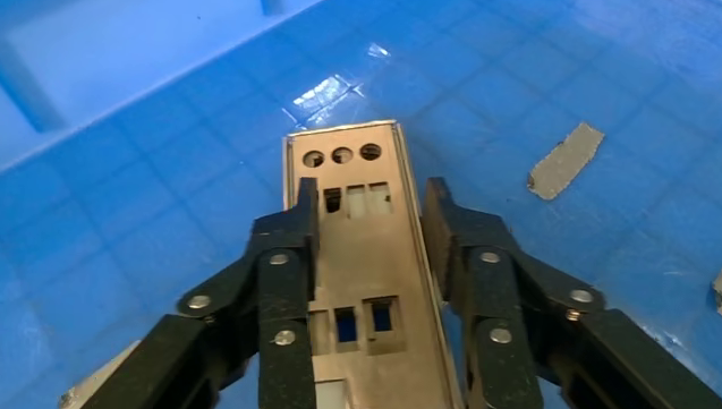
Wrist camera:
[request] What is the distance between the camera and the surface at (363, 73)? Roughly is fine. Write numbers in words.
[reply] twenty-five centimetres
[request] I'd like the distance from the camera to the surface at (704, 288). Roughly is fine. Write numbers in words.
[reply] eighteen centimetres
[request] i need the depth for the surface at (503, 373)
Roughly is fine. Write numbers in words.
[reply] nine centimetres
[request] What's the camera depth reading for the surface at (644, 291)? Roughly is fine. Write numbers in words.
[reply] eighteen centimetres
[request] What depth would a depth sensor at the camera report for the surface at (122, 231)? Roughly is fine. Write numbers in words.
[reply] twenty centimetres
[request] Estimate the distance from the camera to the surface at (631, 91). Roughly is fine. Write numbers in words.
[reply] twenty-four centimetres
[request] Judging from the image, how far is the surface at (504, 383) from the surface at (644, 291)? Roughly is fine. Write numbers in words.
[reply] thirteen centimetres
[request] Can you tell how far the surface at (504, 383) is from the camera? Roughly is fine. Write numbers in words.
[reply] eight centimetres
